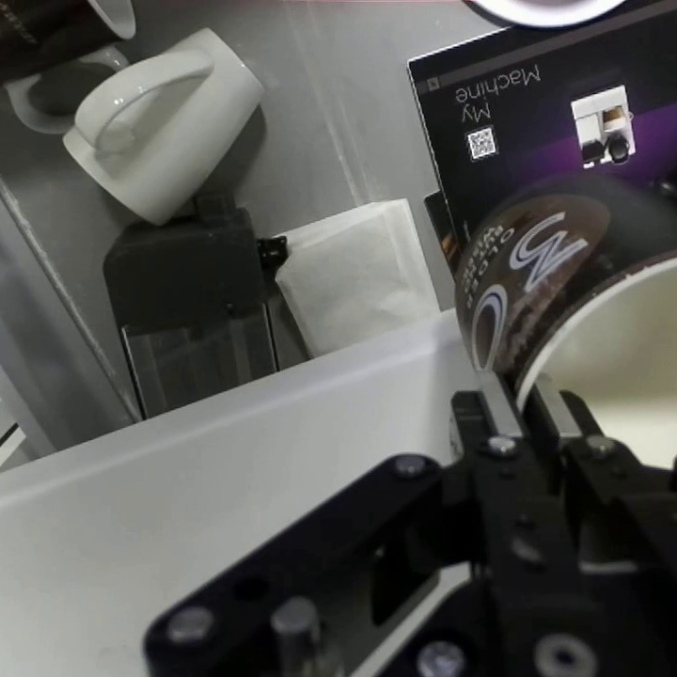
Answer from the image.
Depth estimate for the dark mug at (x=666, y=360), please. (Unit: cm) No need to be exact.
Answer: Maybe 21 centimetres.
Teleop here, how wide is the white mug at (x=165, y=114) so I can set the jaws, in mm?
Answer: Around 103 millimetres, I'd say.
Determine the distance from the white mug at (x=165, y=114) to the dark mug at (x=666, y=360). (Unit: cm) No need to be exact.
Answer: Close to 28 centimetres.
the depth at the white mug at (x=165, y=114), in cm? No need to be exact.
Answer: Estimated at 35 centimetres.
